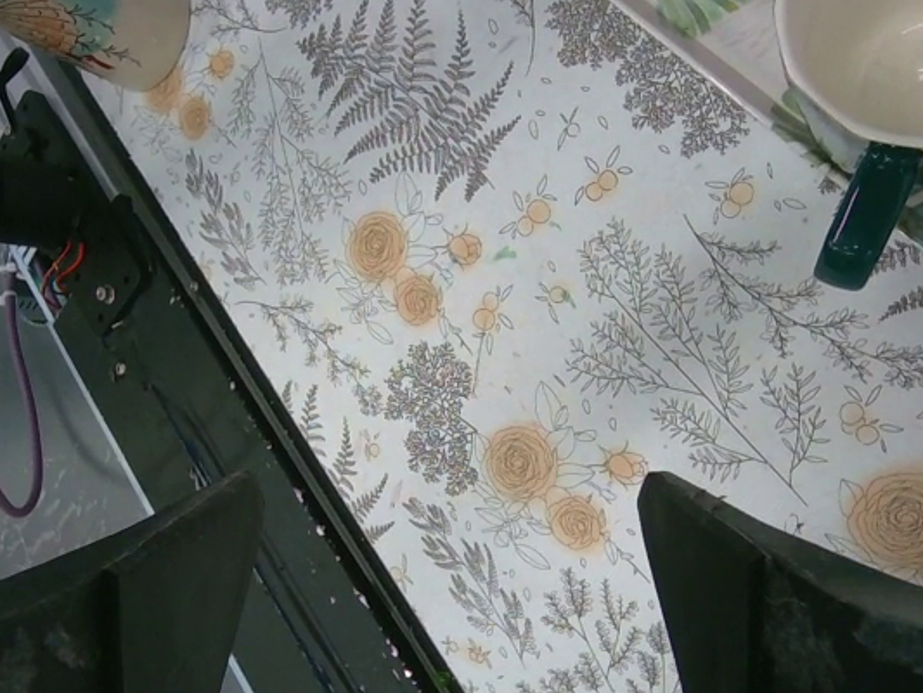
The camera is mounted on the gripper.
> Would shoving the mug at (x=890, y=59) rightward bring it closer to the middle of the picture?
no
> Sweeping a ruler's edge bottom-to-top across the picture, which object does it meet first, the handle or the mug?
the handle
